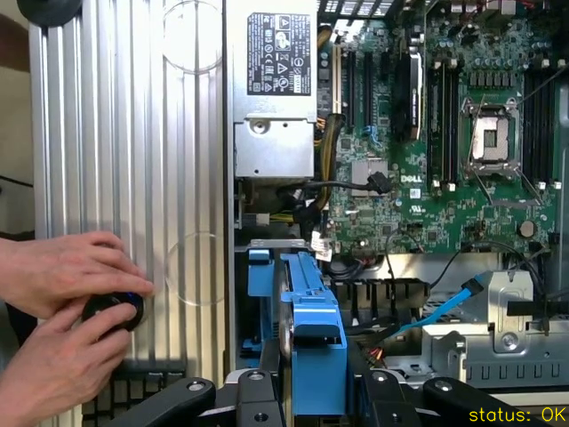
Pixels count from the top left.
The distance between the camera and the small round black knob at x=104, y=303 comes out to 39.2 centimeters.
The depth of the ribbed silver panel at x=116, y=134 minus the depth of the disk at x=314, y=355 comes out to 32.6 centimeters.
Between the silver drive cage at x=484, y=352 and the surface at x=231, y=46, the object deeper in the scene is the silver drive cage at x=484, y=352.
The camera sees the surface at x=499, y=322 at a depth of 36.4 centimeters.
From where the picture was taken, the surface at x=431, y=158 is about 43.3 centimeters away.
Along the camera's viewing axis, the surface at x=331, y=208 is 43.3 centimeters out.
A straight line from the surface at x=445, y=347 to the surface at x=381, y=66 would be 32.8 centimeters long.
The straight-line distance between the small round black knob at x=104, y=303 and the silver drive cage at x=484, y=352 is 41.8 centimeters.
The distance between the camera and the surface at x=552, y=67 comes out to 43.1 centimeters.
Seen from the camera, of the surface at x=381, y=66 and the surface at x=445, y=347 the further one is the surface at x=381, y=66.
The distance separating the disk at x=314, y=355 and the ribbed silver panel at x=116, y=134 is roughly 42.4 centimeters.
